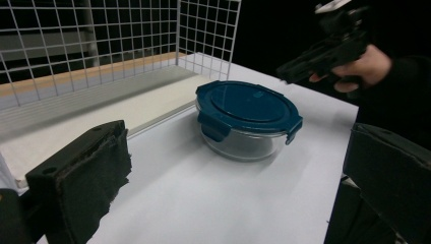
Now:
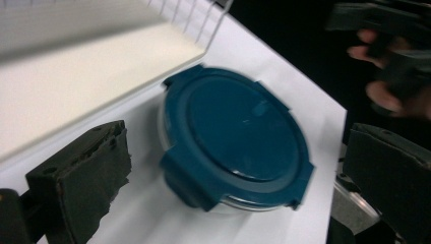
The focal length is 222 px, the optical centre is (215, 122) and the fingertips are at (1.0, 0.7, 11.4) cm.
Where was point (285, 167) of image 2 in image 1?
[278, 116]
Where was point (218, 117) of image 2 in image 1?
[229, 99]
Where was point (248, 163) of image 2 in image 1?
[251, 114]
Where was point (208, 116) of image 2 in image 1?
[223, 99]
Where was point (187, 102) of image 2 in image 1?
[210, 95]
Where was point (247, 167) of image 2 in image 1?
[250, 116]
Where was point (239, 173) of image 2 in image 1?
[244, 118]
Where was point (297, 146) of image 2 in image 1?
[288, 108]
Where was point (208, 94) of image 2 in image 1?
[223, 91]
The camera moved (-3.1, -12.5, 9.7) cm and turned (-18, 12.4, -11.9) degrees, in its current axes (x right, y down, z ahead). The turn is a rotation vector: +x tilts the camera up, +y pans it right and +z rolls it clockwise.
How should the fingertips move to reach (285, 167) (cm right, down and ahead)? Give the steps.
In image 1: (278, 116)
Lens distortion: small
With the camera's turn undone = (278, 116) rotated by (18, -12.4, 11.9) degrees = (237, 54)
Parallax in y = 54 − 167 = -113 px
Pixels from centre = 54 − 122 = -68 px
Depth = (focal length × move down − pixels from centre × move ahead) ÷ parallax = (222 × (-12.5) − (-68) × 9.7) ÷ (-113) = (-2775 − (-659.6)) ÷ (-113) = -2115.4 ÷ (-113) = 18.7 cm
Right of the camera = (x − centre x) × depth ÷ focal length = (285 − 215) × 18.7 ÷ 222 = 5.9 cm
Down from the camera = (y − centre y) × depth ÷ focal length = (167 − 122) × 18.7 ÷ 222 = 3.8 cm
Offset = (right, down, depth) − fingertips = (5.9, 3.8, 18.7) − (1.0, 0.7, 11.4) = (4.9, 3.1, 7.3) cm
Between the fingers? no
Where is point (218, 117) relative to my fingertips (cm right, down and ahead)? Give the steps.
In image 1: (229, 99)
Lens distortion: small
With the camera's turn undone = (229, 99) rotated by (18, -12.4, 11.9) degrees = (192, 22)
Parallax in y = 22 − 117 = -95 px
Pixels from centre = 22 − 122 = -100 px
Depth = (focal length × move down − pixels from centre × move ahead) ÷ parallax = (222 × (-12.5) − (-100) × 9.7) ÷ (-95) = (-2775 − (-970)) ÷ (-95) = -1805 ÷ (-95) = 19.0 cm
Right of the camera = (x − centre x) × depth ÷ focal length = (218 − 215) × 19.0 ÷ 222 = 0.3 cm
Down from the camera = (y − centre y) × depth ÷ focal length = (117 − 122) × 19.0 ÷ 222 = -0.4 cm
Offset = (right, down, depth) − fingertips = (0.3, -0.4, 19.0) − (1.0, 0.7, 11.4) = (-0.7, -1.1, 7.6) cm
Between the fingers? no
